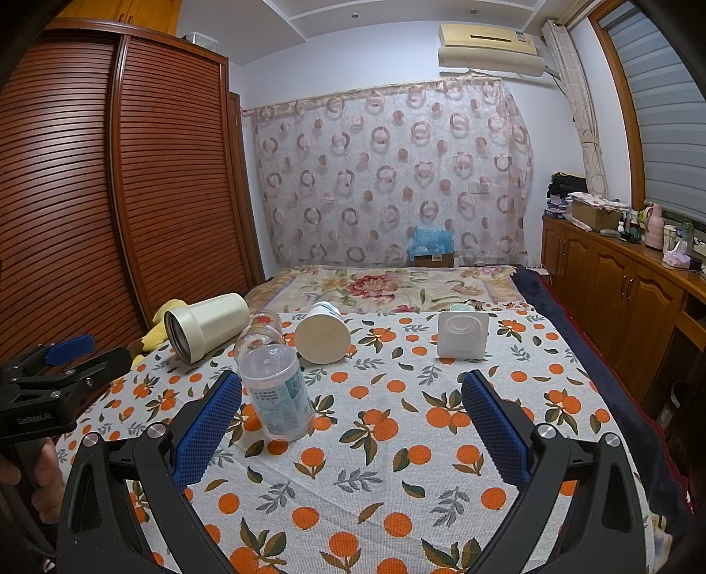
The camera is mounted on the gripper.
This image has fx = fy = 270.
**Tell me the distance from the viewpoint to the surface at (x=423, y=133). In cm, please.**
177.2 cm

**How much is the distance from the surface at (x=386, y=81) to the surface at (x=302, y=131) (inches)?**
32.6 in

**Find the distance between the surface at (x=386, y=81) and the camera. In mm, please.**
1649 mm

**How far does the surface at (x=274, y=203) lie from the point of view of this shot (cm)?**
224.6 cm

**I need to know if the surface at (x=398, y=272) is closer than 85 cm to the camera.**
no

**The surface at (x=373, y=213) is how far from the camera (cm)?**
211.7 cm

